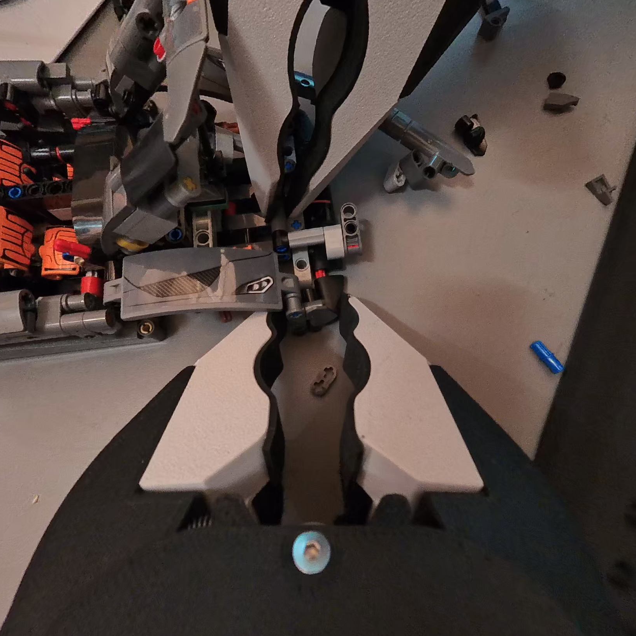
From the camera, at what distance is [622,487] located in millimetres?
115

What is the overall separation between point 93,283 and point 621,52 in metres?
0.308

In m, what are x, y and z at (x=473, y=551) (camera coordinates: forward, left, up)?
(0.048, -0.024, -0.037)

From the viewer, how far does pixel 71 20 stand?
202 millimetres

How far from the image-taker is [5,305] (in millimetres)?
108

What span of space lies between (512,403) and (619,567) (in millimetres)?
63

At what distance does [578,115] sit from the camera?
0.183 metres

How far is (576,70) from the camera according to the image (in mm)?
192

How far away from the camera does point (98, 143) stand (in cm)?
12.2

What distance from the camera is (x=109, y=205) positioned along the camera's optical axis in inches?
4.02

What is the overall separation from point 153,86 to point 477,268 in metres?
0.156

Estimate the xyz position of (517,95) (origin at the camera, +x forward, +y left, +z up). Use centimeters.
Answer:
(18.8, -11.3, 12.4)

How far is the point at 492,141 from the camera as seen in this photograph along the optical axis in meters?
0.180

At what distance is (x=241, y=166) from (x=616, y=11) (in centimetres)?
25.0

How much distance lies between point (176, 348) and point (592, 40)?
0.967ft

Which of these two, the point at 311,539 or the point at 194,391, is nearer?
the point at 311,539

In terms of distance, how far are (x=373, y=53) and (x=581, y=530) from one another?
0.181 m

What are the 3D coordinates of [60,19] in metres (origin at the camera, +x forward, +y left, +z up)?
(0.203, 0.160, 0.182)

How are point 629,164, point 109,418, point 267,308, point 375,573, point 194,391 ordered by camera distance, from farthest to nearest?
point 629,164 → point 109,418 → point 267,308 → point 194,391 → point 375,573

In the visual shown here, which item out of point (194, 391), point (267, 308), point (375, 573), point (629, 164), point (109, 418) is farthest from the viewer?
point (629, 164)

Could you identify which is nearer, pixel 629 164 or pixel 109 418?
pixel 109 418

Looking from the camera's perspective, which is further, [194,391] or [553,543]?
[194,391]

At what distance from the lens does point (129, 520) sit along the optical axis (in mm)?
54
